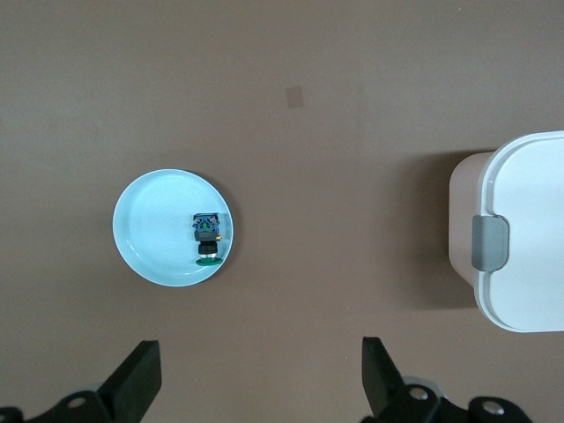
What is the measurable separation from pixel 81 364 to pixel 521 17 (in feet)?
2.859

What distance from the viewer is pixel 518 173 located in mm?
365

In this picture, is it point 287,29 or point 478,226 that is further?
point 287,29

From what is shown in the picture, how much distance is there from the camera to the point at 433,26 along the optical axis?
480mm

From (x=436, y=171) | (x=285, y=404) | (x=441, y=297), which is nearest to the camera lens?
(x=436, y=171)

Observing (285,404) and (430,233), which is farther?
(285,404)

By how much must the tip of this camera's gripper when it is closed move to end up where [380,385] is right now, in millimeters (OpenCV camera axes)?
(44, -3, -46)

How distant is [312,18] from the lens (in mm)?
479

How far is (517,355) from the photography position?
57.1cm

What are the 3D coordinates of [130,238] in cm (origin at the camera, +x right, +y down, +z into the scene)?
(-24.1, 3.6, 53.3)

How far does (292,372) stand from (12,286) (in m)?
0.483

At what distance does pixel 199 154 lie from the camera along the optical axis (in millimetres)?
514

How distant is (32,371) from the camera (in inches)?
22.90

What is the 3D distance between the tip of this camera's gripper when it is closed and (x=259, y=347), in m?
0.439

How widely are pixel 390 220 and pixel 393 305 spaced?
142 millimetres

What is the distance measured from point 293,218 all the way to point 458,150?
269 mm

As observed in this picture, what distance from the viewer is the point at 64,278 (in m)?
0.551

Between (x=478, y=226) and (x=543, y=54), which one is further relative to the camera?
(x=543, y=54)

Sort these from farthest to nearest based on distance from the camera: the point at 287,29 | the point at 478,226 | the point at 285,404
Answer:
the point at 285,404 → the point at 287,29 → the point at 478,226

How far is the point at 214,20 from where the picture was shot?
1.573ft

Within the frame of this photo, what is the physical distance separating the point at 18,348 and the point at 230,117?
0.528 m

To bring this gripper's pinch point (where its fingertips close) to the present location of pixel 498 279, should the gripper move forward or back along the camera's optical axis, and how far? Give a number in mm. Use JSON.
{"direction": "forward", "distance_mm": 222}

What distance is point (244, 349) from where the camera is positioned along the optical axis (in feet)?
1.878

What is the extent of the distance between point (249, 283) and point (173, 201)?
17.7 centimetres

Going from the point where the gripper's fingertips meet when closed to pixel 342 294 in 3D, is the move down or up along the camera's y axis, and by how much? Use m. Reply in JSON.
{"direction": "down", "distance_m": 0.067}

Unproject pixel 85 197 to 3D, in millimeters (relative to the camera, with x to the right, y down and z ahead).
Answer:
(-309, -27, 527)

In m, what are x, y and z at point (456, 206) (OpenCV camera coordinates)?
(0.241, -0.012, 0.478)
